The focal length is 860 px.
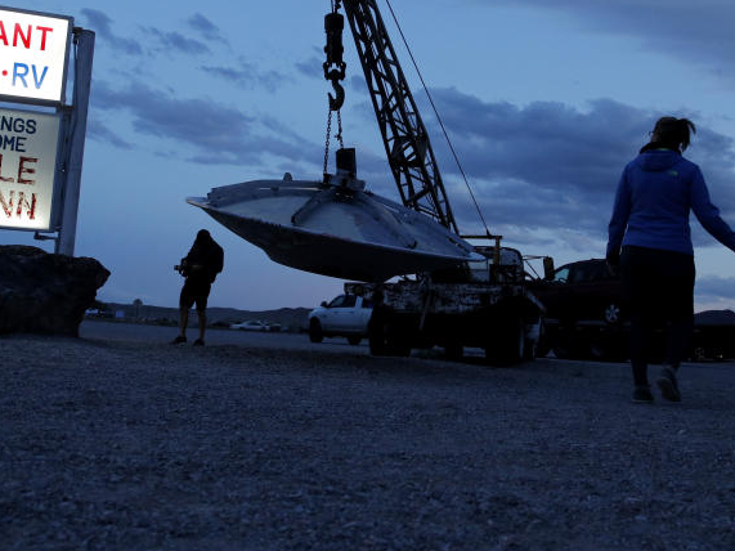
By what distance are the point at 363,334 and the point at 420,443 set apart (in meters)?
19.7

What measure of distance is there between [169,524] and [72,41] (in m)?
11.3

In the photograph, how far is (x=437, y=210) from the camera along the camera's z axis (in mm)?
22267

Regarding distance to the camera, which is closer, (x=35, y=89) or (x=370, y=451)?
(x=370, y=451)

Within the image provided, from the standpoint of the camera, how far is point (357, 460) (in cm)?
344

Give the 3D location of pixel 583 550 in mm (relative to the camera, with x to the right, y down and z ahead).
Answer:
(567, 719, 2302)

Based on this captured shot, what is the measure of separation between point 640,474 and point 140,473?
183 centimetres

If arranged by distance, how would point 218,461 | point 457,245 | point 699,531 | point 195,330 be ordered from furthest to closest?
point 195,330 → point 457,245 → point 218,461 → point 699,531

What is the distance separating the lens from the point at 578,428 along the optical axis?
455cm

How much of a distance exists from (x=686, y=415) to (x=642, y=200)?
1611 mm

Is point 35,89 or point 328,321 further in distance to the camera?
point 328,321

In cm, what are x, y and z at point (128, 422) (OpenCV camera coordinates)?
(-113, 69, 409)

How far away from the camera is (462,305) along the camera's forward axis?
12456 mm

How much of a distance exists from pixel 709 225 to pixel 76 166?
29.2 feet

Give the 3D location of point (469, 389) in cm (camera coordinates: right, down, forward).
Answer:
(82, 91, 699)

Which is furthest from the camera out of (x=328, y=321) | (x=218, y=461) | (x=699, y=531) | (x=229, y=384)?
(x=328, y=321)

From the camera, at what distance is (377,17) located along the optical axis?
2162cm

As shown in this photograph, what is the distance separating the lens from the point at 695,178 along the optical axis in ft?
20.3

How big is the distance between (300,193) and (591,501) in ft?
23.7

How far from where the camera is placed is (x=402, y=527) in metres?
2.45

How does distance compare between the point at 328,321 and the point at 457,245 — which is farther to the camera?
the point at 328,321

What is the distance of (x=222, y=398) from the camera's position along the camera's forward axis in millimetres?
5181

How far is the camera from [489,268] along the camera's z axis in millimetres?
14428
